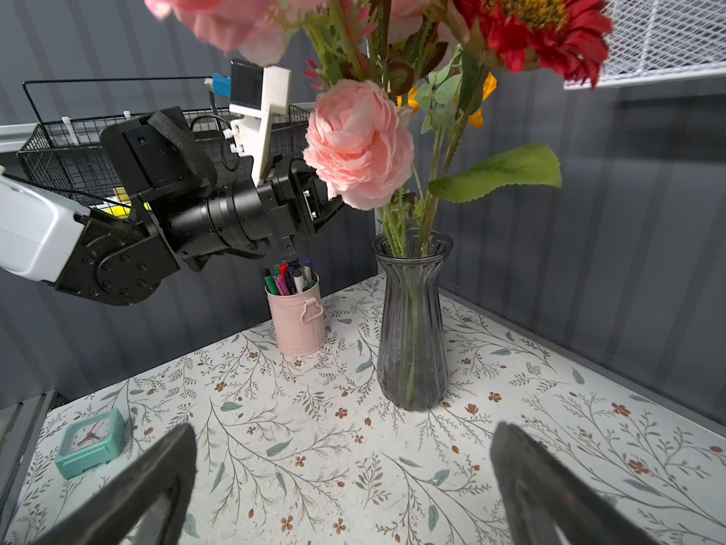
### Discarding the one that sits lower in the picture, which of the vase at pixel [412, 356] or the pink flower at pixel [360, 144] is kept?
the pink flower

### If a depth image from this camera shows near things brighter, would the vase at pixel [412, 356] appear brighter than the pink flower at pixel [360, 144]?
no

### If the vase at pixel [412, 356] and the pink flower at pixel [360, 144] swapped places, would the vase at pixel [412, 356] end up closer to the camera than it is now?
yes

